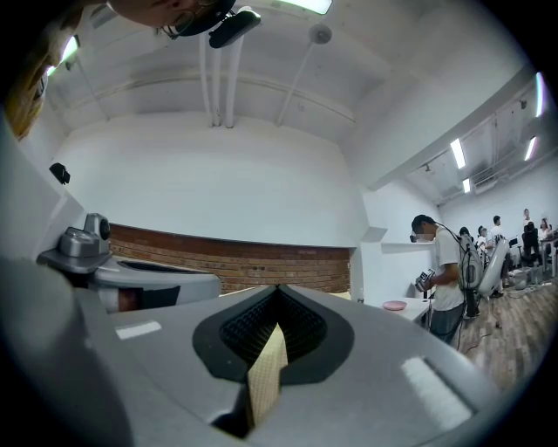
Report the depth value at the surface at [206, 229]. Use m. That's 1.023 m.
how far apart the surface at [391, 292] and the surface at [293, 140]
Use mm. About 2746 mm apart.
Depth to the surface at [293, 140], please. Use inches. Estimated at 63.5 in.
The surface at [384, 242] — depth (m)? Somewhere near 1.666 m.
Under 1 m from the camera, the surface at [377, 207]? no
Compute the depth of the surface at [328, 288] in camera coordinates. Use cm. Close to 132.0 cm.
